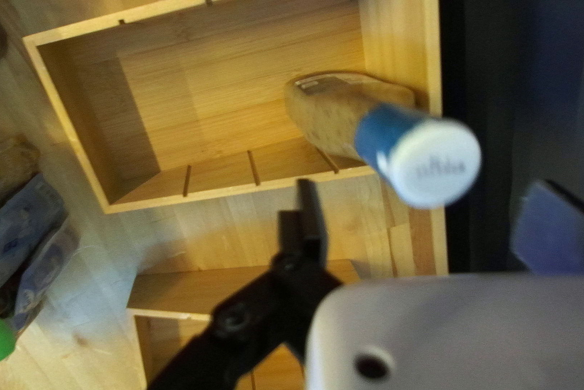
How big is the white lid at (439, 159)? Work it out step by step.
Actual size ~ 4.3 cm
Edge pixels: (395, 190), (474, 136)
Size in pixels = sqrt((474 - 395)**2 + (190 - 136)**2) = 96 px
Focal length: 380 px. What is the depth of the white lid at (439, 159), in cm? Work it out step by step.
Distance = focal length * actual size / size in pixels = 380 * 4.3 / 96 = 17.0 cm
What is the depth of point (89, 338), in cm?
45.5
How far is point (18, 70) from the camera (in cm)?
32.9
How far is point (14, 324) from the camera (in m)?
0.279
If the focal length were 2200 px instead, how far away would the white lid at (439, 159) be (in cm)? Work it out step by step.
Distance = focal length * actual size / size in pixels = 2200 * 4.3 / 96 = 98.5 cm
